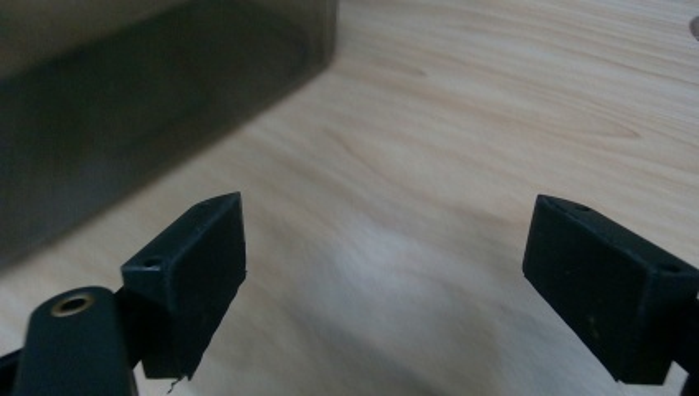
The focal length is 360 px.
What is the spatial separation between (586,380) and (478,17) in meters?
0.19

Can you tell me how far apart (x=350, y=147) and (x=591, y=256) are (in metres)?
0.10

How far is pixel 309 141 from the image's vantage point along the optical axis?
0.520 ft

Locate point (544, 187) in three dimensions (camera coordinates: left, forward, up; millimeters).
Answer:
(-78, 142, 4)

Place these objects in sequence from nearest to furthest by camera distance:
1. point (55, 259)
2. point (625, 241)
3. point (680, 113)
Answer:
point (625, 241) → point (55, 259) → point (680, 113)

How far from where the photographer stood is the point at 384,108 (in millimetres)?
170

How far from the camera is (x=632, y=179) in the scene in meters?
0.14

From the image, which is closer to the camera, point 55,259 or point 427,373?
point 427,373

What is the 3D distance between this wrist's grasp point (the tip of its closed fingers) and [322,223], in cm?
3.0

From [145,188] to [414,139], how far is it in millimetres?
115

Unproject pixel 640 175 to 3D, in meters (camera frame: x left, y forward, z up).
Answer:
(-0.118, 0.144, 0.009)

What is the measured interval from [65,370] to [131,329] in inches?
0.56

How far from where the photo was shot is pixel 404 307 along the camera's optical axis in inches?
4.59

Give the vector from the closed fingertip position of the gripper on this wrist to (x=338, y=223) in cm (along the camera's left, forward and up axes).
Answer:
(1.3, 2.2, -0.3)

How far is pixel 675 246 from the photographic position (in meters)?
0.13

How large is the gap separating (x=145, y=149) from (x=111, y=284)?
6.2 centimetres

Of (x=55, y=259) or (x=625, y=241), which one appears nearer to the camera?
(x=625, y=241)

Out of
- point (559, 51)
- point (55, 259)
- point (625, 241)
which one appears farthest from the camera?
point (559, 51)

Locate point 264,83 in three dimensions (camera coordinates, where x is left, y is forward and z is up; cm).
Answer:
(4.3, 18.0, 5.8)

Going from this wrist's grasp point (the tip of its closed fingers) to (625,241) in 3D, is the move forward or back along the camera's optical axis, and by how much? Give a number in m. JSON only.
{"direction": "back", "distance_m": 0.044}

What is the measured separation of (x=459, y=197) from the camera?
14.0cm

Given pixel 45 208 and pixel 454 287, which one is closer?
pixel 454 287

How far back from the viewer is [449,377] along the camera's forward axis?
105 millimetres

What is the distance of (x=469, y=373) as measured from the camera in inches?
4.13

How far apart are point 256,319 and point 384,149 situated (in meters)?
0.09

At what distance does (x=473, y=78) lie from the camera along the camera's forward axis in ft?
0.59

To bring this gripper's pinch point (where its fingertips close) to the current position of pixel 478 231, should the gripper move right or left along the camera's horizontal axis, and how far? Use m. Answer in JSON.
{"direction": "right", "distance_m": 0.039}
